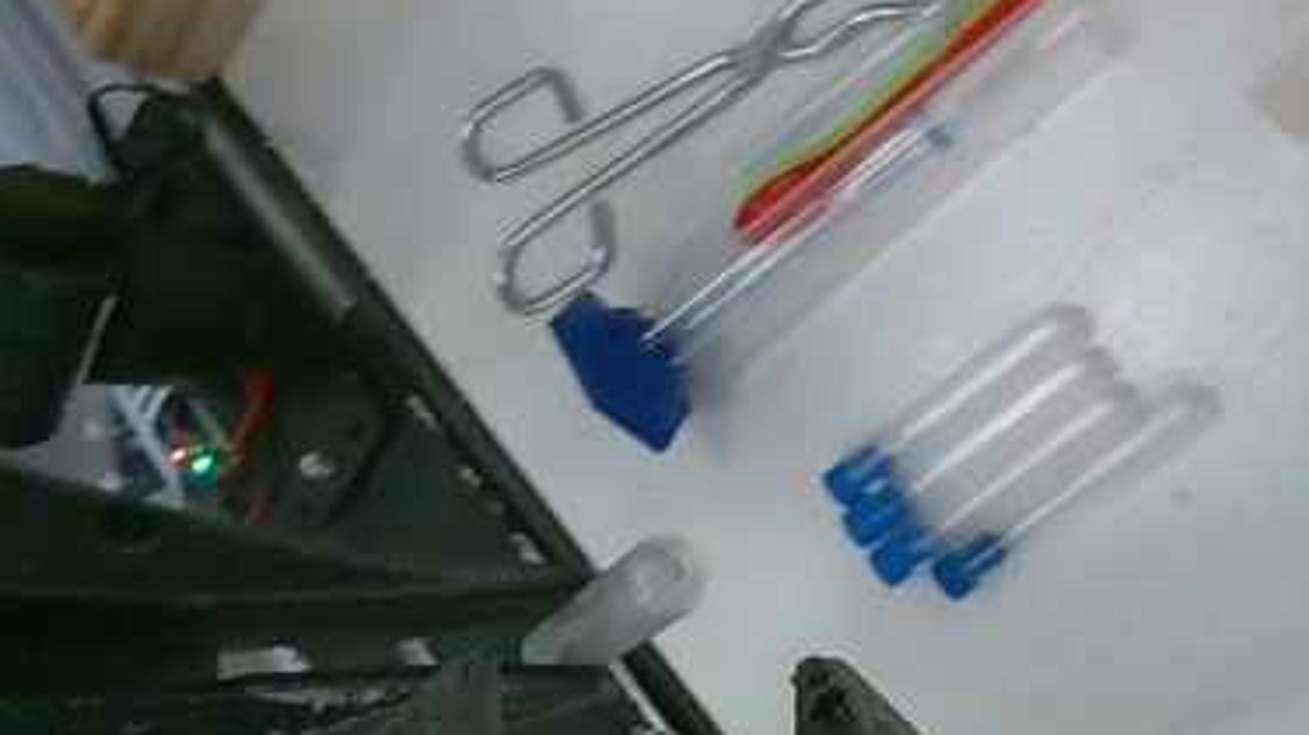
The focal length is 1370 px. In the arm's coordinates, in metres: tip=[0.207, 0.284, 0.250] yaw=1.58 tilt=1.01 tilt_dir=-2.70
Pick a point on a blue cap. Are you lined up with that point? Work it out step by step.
Blue cap: pixel (981, 558)
Going straight down, the gripper lands at: (1180, 582)
Error right in the image ≈ -0.051 m
Error up in the image ≈ 0.005 m
Image right, in the arm's axes = (cos(yaw), sin(yaw)) = (cos(1.58), sin(1.58)) = (-0.009, 1.000)
Image up, in the arm's axes = (-sin(yaw), cos(yaw)) = (-1.000, -0.009)
Move = error right · image right + error up · image up = -0.051 · (-0.009, 1.000) + 0.005 · (-1.000, -0.009) = (-0.005, -0.051) m
New position = tip + move = (0.207, 0.284) + (-0.005, -0.051) = (0.202, 0.233) m
Length of the move = √((-0.005)² + (-0.051)²) = 0.051 m
Lined up (within 0.02 m)? 0.051 ≥ 0.02, so no
